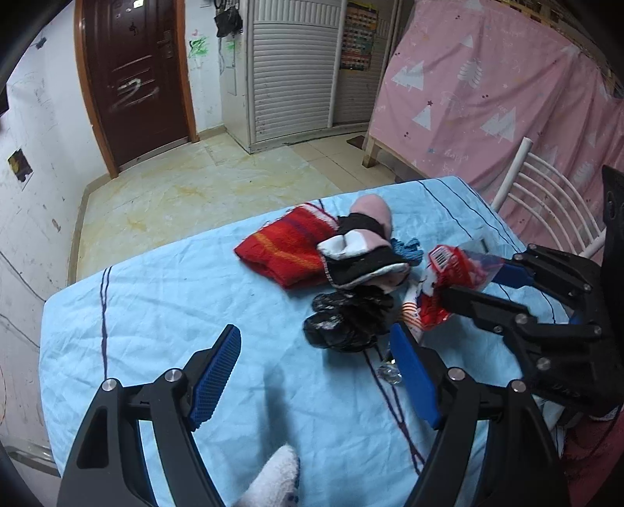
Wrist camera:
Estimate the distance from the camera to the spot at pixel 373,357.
15.1 cm

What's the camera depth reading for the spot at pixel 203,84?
143.1 cm

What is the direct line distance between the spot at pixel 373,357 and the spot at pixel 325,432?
6.0 cm

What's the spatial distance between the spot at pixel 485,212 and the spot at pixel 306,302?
28.0 cm

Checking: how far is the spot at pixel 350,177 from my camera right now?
157.4 cm

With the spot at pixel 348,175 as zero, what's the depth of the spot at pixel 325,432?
-145.9 cm

